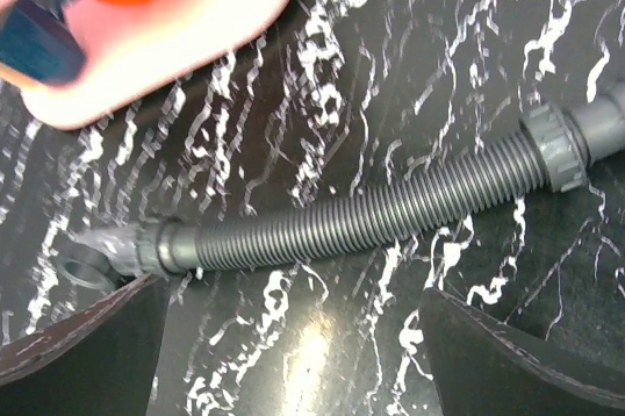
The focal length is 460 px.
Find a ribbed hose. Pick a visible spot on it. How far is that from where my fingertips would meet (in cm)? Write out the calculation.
Where the fingertips would meet: pixel (288, 299), depth ≈ 14.9 cm
Ribbed hose: pixel (440, 196), depth ≈ 35.6 cm
Forward = object depth − fingertip depth = 35.6 − 14.9 = 20.7 cm
Right of the fingertips ≈ 11.7 cm
Down from the fingertips ≈ -5.3 cm
Total distance = √(forward² + right² + down²) = √(20.7² + 11.7² + (-5.3)²) = 24.4 cm
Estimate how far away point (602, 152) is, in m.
0.315
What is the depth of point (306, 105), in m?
0.460
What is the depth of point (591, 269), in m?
0.333
